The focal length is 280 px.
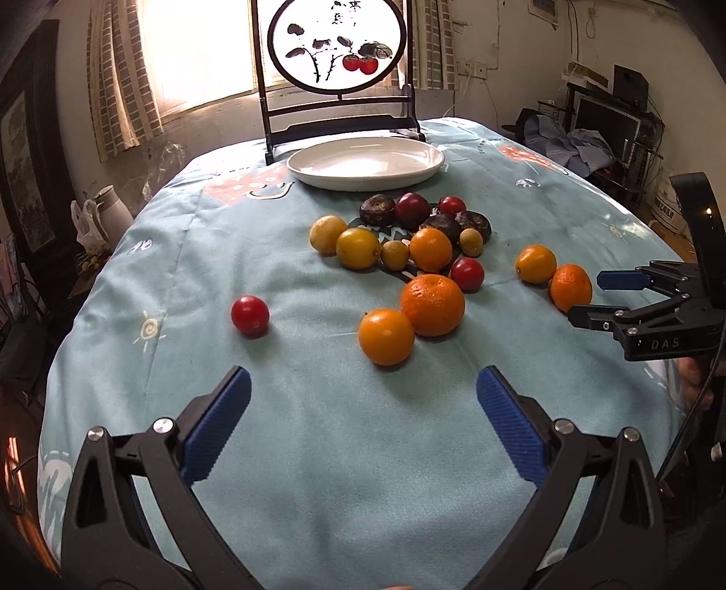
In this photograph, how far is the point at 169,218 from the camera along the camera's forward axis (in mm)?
338

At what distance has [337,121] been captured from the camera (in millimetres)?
562

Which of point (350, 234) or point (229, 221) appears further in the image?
point (229, 221)

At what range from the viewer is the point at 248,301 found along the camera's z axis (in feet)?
0.65

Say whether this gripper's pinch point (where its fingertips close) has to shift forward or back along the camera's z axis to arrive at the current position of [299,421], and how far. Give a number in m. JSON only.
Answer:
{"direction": "forward", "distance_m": 0.021}

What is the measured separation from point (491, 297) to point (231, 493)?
0.24 metres

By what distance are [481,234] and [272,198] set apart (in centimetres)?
28.1

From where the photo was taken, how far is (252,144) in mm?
652

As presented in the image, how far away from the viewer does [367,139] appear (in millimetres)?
511

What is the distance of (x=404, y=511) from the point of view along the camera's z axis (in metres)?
0.11

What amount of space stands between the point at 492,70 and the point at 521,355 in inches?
62.04

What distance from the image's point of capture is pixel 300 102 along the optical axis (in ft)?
3.27

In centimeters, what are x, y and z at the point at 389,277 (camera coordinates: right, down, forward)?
(2.3, -0.9, 24.5)

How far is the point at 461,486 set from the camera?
113mm

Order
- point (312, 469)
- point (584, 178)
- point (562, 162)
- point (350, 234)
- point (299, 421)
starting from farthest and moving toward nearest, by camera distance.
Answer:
point (562, 162) > point (584, 178) > point (350, 234) > point (299, 421) > point (312, 469)

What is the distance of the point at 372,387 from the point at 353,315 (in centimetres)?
6.3

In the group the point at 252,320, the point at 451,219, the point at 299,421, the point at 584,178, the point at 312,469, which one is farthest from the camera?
the point at 584,178

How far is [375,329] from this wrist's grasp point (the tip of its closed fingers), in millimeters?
41

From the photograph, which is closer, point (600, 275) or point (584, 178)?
point (600, 275)

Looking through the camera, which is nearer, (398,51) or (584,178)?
(398,51)

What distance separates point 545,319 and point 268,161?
551 millimetres

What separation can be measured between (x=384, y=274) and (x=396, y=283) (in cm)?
1.6

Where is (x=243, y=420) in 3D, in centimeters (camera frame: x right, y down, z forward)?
(-7.5, 8.4, 15.0)

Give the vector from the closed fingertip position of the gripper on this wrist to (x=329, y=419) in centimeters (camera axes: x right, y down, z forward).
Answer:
(-2.0, 4.4, 2.3)

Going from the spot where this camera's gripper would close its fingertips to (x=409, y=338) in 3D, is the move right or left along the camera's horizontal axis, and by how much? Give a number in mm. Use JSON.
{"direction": "right", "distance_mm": 29}

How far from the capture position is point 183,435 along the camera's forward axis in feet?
0.20

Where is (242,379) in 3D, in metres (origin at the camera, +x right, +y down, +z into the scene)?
(-0.049, 0.038, 0.103)
